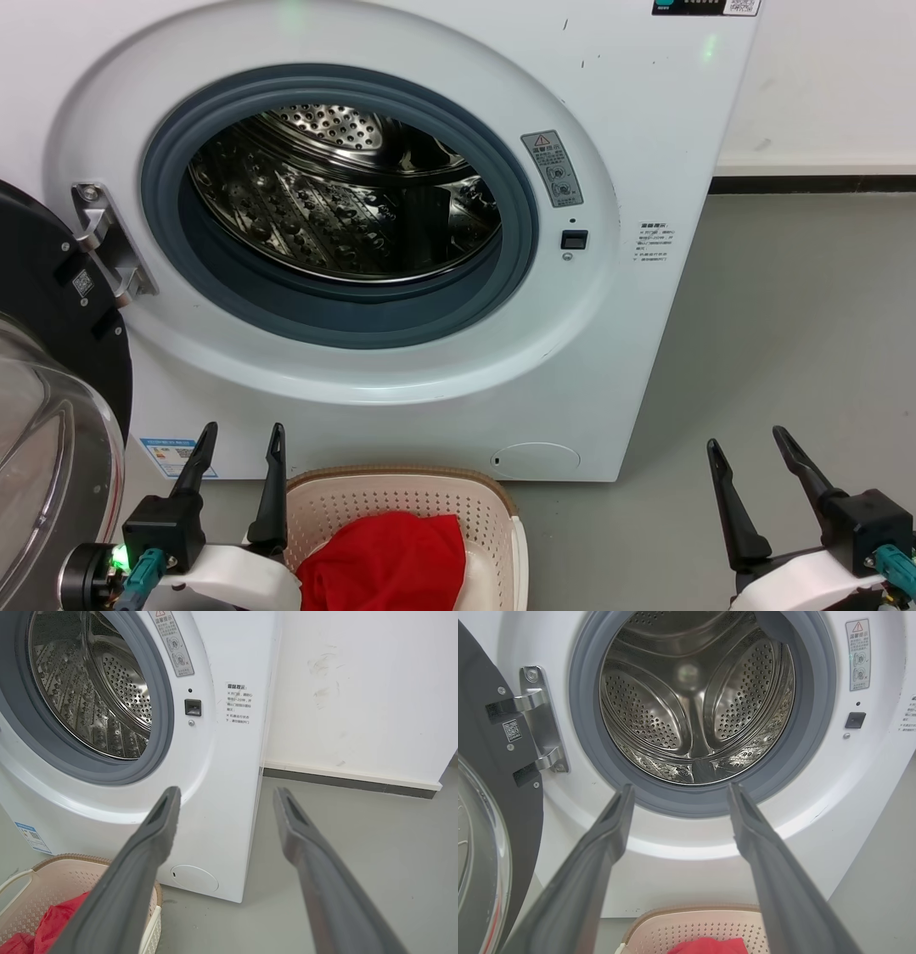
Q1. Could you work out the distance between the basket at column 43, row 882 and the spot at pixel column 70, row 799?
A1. Approximately 19.3 cm

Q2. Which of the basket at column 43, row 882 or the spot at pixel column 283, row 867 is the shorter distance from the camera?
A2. The basket at column 43, row 882

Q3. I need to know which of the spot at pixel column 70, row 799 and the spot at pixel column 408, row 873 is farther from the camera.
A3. The spot at pixel column 408, row 873

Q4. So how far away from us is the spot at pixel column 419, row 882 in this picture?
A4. Approximately 63.1 cm

